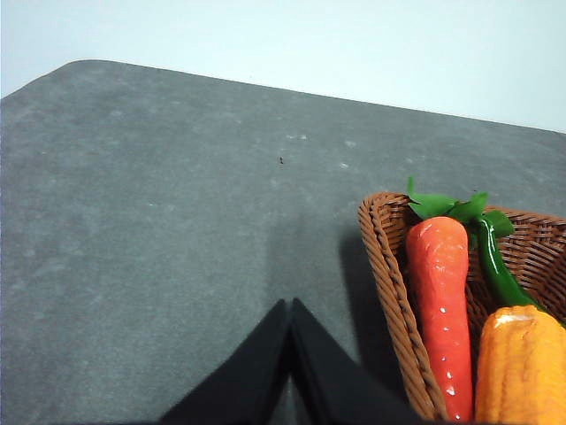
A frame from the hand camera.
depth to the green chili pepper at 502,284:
0.279 metres
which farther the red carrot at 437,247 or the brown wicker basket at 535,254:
the brown wicker basket
